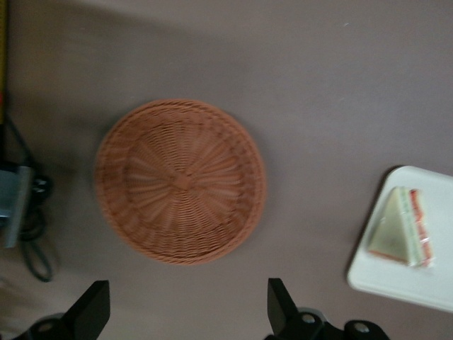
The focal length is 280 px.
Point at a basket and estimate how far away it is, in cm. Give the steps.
Location: (181, 178)
Opposite edges: (120, 120), (241, 242)
Span in the image = √((241 - 120)² + (242 - 120)²) = 172 px
Physical span ≈ 29.5 cm
Depth = focal length · physical span / span in the image = 280 · 29.5 / 172 = 48.0 cm
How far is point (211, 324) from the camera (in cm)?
59.3
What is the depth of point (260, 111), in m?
0.493
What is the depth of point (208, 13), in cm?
46.0
